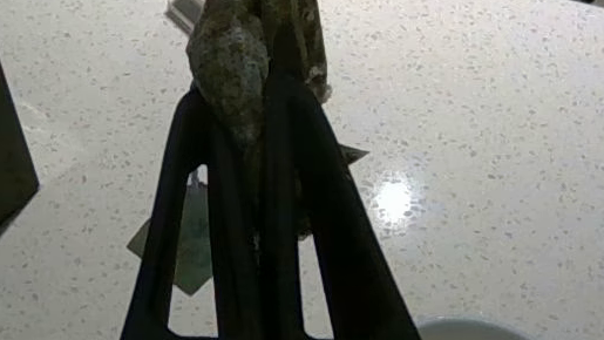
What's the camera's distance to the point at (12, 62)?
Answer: The depth is 20.6 in.
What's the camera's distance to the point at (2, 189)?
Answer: The depth is 16.7 in.
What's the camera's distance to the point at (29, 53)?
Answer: The depth is 20.9 in.
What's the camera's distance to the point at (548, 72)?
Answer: The depth is 21.3 in.
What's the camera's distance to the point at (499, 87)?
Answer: The depth is 20.9 in.
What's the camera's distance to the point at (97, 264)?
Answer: The depth is 17.1 in.
